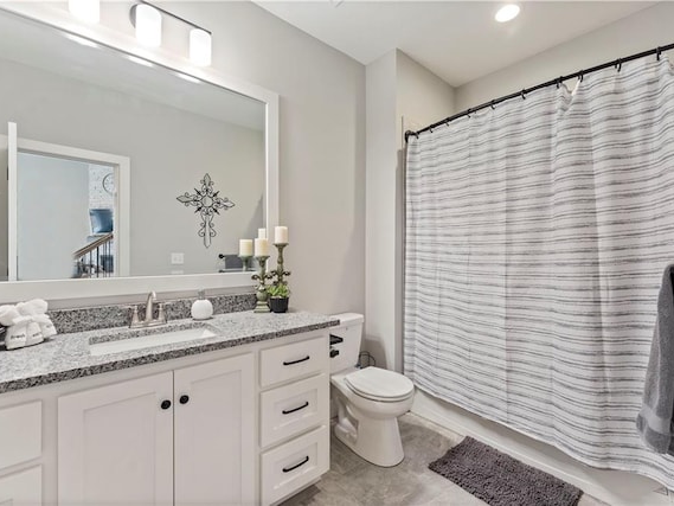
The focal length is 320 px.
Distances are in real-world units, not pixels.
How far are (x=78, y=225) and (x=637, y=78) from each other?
2.44 meters

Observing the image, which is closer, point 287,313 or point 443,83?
point 287,313

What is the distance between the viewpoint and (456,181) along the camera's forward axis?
2000 mm

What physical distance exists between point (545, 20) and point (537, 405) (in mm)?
2285

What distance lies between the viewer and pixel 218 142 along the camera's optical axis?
5.74ft

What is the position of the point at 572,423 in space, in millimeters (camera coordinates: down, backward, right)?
(796, -1443, 1102)

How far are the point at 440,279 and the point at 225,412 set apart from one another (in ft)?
4.86

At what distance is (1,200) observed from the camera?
1.22 metres

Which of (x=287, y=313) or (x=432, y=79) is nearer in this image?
(x=287, y=313)

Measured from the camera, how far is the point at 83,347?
113 cm

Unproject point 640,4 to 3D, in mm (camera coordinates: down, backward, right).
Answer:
(-1440, -1780, 1758)

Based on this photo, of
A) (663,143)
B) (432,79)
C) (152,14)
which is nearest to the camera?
(663,143)

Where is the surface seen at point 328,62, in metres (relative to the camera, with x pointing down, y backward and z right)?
(-1.33, -2.22, -0.05)

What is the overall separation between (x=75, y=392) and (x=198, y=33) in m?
1.65

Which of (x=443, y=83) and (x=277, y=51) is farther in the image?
(x=443, y=83)

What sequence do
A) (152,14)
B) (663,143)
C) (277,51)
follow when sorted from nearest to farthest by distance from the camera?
(663,143)
(152,14)
(277,51)

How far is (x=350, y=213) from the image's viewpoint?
2350 millimetres

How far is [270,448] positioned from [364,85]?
2.43 metres

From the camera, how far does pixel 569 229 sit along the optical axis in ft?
4.83

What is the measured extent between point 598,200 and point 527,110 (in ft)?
1.96

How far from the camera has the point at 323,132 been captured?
86.0 inches

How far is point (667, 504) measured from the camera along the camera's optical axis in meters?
1.29

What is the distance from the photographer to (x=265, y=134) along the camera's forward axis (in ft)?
6.21
